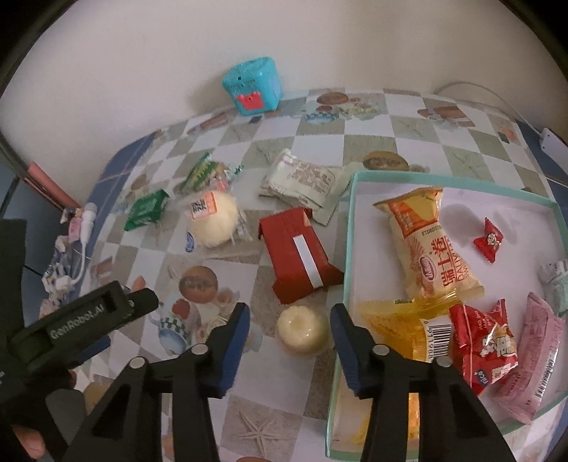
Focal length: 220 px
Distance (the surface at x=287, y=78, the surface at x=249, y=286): 37.3 centimetres
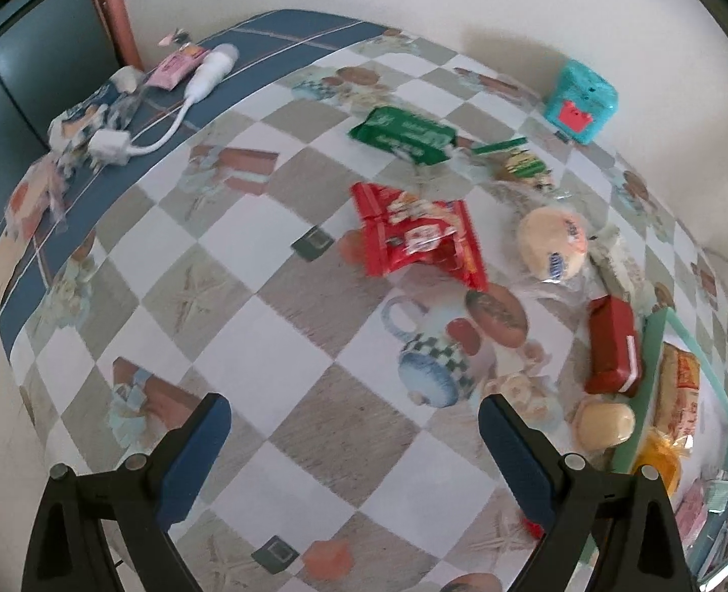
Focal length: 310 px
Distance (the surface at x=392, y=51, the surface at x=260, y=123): 23.5 centimetres
